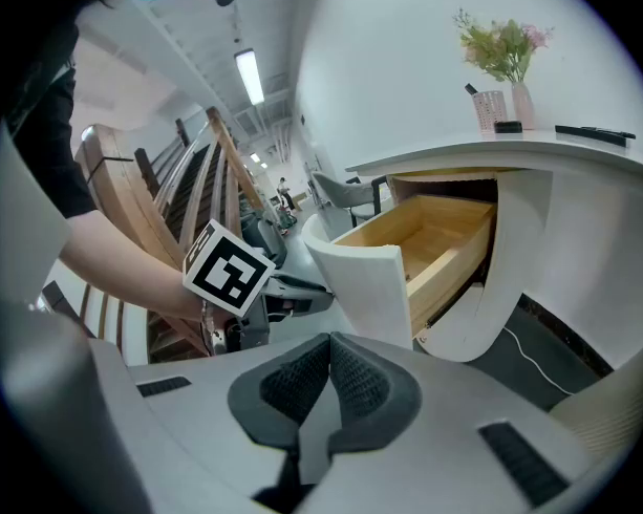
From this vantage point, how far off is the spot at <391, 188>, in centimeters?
roughly 37.7 centimeters
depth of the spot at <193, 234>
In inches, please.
roughly 27.0 inches
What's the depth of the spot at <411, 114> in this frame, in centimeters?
roughly 59.0 centimeters
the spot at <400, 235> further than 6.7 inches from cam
yes
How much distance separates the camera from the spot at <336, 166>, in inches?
roughly 86.3 inches
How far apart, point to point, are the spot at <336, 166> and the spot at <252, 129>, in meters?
roughly 2.573 meters
